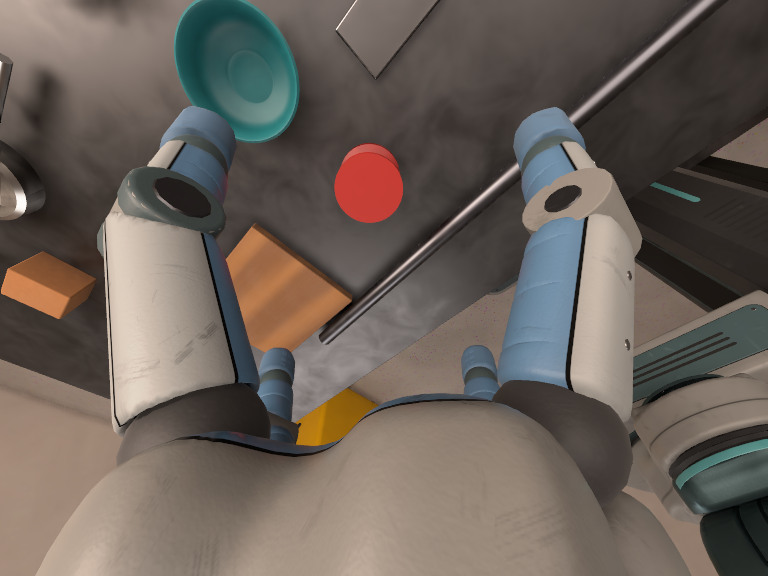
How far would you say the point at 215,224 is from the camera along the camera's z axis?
2.84 inches

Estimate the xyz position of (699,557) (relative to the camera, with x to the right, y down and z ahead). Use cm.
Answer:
(156.2, 133.4, 142.1)

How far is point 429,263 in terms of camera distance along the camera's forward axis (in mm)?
391

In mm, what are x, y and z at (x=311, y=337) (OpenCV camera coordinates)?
(-118, 81, 468)

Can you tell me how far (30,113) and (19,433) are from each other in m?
2.483

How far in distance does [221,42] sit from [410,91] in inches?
6.67

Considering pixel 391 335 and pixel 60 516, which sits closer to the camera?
pixel 391 335

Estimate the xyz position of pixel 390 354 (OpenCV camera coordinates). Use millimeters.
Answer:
(11, 115, 495)

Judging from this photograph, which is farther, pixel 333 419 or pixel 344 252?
pixel 333 419

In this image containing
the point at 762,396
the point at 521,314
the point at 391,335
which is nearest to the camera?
the point at 521,314

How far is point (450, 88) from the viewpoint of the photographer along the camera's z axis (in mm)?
277

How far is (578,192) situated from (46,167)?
492mm

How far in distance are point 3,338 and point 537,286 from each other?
0.756 meters

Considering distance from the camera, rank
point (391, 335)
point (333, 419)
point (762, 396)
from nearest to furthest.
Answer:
point (762, 396), point (391, 335), point (333, 419)

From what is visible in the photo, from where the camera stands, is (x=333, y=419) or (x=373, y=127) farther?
(x=333, y=419)

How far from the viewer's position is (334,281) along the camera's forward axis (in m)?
0.405

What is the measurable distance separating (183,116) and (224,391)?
100 mm

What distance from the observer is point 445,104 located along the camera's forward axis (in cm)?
28.5

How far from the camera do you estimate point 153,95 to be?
27.6cm

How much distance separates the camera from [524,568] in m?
0.023

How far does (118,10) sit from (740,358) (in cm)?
69.6

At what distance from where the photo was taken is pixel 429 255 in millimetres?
360

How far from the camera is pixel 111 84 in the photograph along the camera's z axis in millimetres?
271
